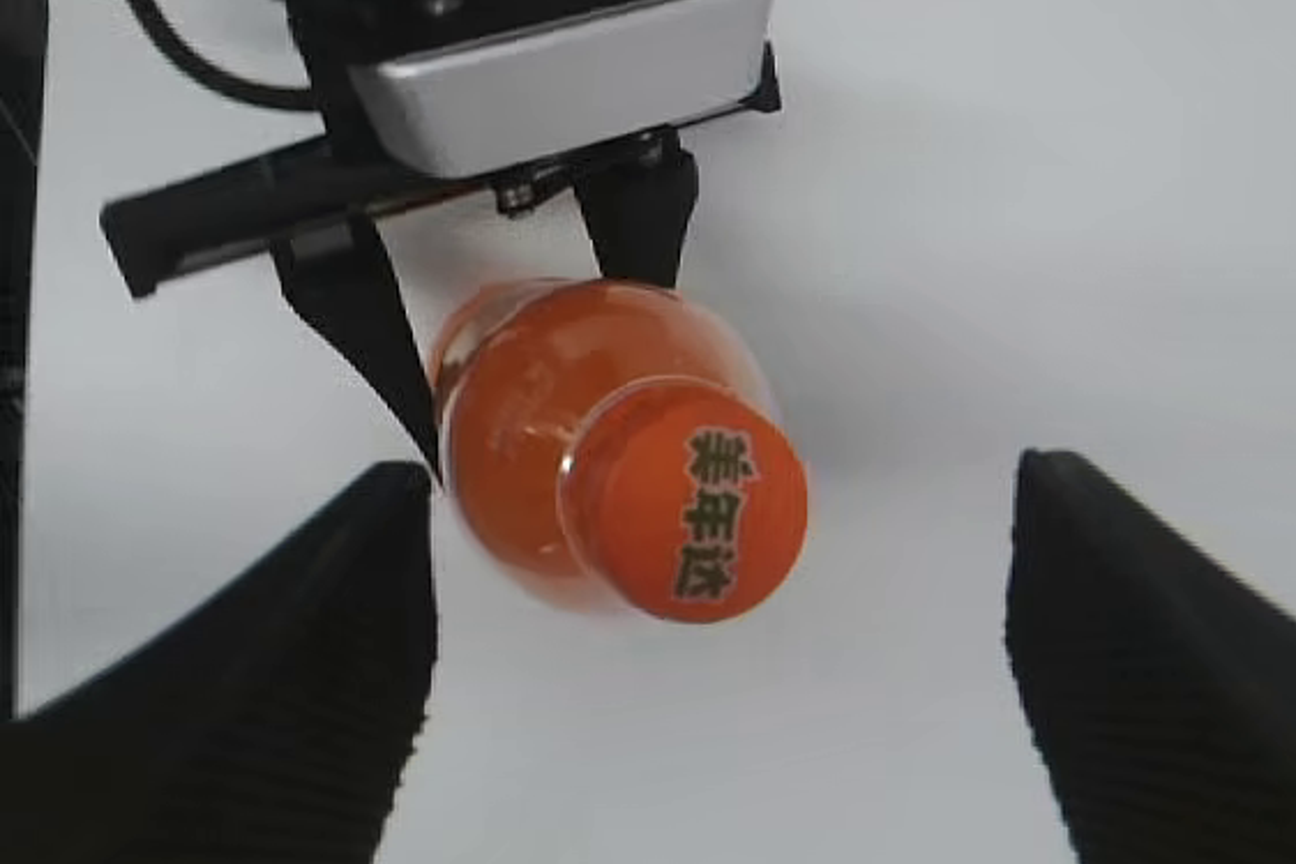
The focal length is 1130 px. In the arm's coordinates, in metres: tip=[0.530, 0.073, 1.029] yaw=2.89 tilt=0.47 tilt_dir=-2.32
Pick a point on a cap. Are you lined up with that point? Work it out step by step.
Cap: at (692, 501)
Spot straight below the gripper: (688, 507)
Offset right in the picture ~ 0.000 m
Offset up in the picture ~ 0.001 m
Picture right, in the arm's axes = (cos(yaw), sin(yaw)) = (cos(2.89), sin(2.89)) = (-0.969, 0.249)
Picture up, in the arm's axes = (-sin(yaw), cos(yaw)) = (-0.249, -0.969)
Move = offset right * picture right + offset up * picture up = 0.000 * (-0.969, 0.249) + 0.001 * (-0.249, -0.969) = (0.000, -0.001) m
Target = tip + move = (0.530, 0.073) + (0.000, -0.001) = (0.530, 0.072) m
Distance to move = sqrt(0.000**2 + (-0.001)**2) = 0.001 m
Lined up (within 0.02 m)? 0.001 < 0.02, so yes
